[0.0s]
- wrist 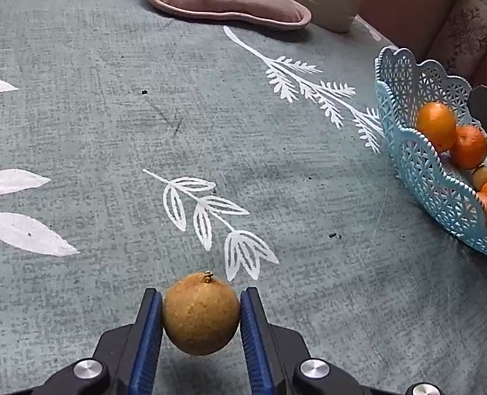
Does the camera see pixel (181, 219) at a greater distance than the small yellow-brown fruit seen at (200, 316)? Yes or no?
Yes.

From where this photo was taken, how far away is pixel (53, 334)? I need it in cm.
11.8 cm.

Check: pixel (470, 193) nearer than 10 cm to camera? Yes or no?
No.

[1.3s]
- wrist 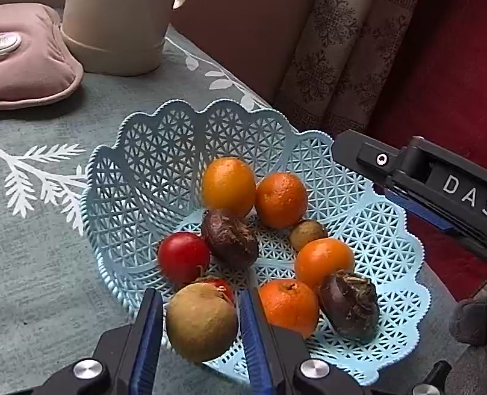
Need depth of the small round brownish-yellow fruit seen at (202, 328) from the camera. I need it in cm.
10.7 cm.

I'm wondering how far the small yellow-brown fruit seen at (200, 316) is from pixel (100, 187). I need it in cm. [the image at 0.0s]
9.3 cm.

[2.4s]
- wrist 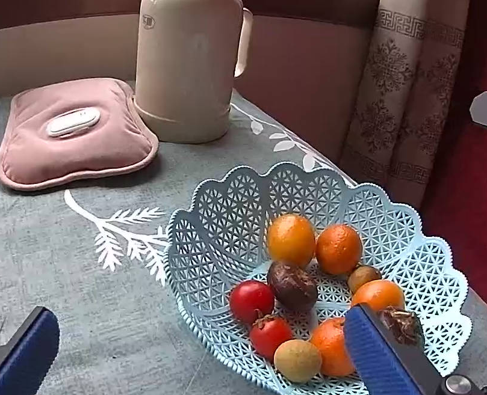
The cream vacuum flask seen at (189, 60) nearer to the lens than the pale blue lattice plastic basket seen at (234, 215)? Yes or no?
No.

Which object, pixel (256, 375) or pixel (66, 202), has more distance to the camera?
Pixel (66, 202).

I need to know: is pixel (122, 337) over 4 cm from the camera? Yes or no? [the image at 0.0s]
Yes.

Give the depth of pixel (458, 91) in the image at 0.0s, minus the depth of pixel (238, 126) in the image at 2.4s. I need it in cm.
-17.4 cm.

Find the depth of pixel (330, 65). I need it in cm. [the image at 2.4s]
88.3 cm.

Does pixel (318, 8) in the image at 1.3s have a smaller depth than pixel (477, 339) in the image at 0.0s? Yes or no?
No.

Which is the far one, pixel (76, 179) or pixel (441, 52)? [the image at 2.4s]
Pixel (441, 52).

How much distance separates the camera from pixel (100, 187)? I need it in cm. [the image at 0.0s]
16.7 cm.

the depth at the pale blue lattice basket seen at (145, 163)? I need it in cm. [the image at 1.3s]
23.6 cm.

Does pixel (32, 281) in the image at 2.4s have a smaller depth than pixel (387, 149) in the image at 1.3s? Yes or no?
No.

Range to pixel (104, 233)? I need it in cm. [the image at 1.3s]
17.3 cm.

